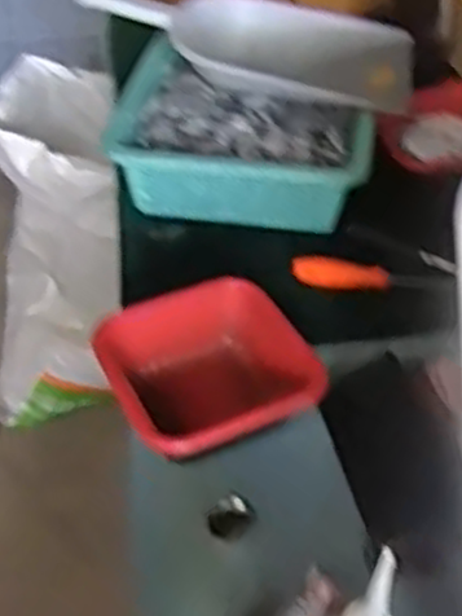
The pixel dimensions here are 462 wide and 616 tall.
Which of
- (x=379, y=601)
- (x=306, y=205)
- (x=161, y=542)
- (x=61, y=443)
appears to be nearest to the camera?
(x=379, y=601)

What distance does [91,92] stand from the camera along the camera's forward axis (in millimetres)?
1416

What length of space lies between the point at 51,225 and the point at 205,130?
475mm

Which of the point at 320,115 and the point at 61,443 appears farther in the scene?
the point at 61,443

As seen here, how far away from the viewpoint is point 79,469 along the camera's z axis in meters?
1.538

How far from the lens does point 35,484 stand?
153.9cm

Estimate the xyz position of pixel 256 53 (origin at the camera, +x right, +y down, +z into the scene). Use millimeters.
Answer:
(29, -294, 1024)

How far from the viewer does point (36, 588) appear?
144.6cm

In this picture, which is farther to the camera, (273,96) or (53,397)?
(53,397)

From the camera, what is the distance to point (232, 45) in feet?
3.347

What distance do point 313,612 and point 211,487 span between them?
20.5 centimetres

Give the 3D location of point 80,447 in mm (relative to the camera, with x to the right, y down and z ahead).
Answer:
(-244, 223, 1566)

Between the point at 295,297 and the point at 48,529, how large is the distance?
0.718 m

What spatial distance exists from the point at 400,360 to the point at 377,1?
737 millimetres

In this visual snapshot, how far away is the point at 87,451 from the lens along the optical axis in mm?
1557

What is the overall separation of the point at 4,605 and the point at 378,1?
105.2 centimetres

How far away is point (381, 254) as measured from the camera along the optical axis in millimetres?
963

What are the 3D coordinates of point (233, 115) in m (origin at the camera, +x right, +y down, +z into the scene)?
(0.002, -0.212, 0.990)

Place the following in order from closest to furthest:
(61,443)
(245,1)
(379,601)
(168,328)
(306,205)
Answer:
(379,601), (168,328), (306,205), (245,1), (61,443)

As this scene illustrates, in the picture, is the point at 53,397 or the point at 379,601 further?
the point at 53,397

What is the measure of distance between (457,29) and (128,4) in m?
0.459

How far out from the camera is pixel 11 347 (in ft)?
5.339

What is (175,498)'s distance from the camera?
0.724 meters
